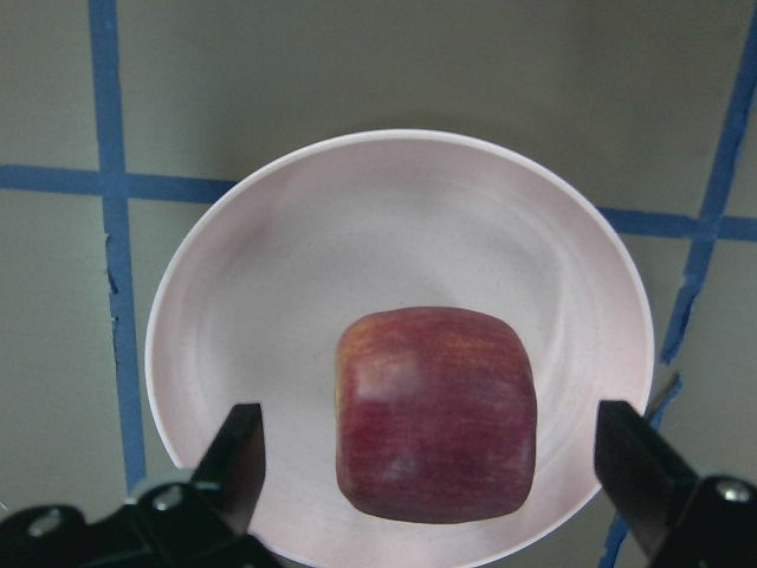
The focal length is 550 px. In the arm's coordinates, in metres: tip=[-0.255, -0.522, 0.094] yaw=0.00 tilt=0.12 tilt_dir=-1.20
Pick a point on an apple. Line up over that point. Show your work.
Apple: pixel (438, 397)
Where the gripper would land: (426, 406)
Error right in the picture ≈ 0.003 m
Error up in the picture ≈ 0.002 m
Picture right, in the arm's axes = (cos(yaw), sin(yaw)) = (cos(0.00), sin(0.00)) = (1.000, 0.000)
Picture up, in the arm's axes = (-sin(yaw), cos(yaw)) = (0.000, 1.000)
Move = error right × picture right + error up × picture up = 0.003 × (1.000, 0.000) + 0.002 × (0.000, 1.000) = (0.003, 0.002) m
Goal = tip + move = (-0.255, -0.522) + (0.003, 0.002) = (-0.252, -0.520) m
Length of the move = √(0.003² + 0.002²) = 0.004 m
Lined up to begin with (within 0.02 m)? 0.004 < 0.02, so yes
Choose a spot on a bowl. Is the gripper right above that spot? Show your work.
Bowl: pixel (361, 224)
Where the gripper would land: (426, 406)
Error right in the picture ≈ -0.020 m
Error up in the picture ≈ 0.042 m
Picture right, in the arm's axes = (cos(yaw), sin(yaw)) = (cos(0.00), sin(0.00)) = (1.000, 0.000)
Picture up, in the arm's axes = (-sin(yaw), cos(yaw)) = (0.000, 1.000)
Move = error right × picture right + error up × picture up = -0.020 × (1.000, 0.000) + 0.042 × (0.000, 1.000) = (-0.020, 0.042) m
Goal = tip + move = (-0.255, -0.522) + (-0.020, 0.042) = (-0.275, -0.480) m
Length of the move = √((-0.020)² + 0.042²) = 0.047 m
Lined up (within 0.02 m)? 0.047 ≥ 0.02, so no
